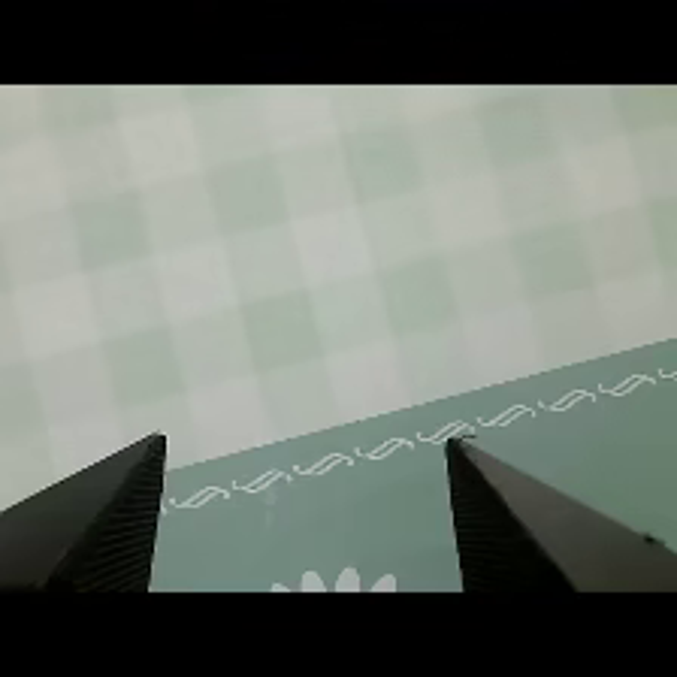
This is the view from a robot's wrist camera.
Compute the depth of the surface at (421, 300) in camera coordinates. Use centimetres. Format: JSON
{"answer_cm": 40.4}
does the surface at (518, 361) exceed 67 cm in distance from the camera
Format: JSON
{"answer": false}
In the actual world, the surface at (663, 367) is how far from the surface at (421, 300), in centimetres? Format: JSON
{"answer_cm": 14.1}
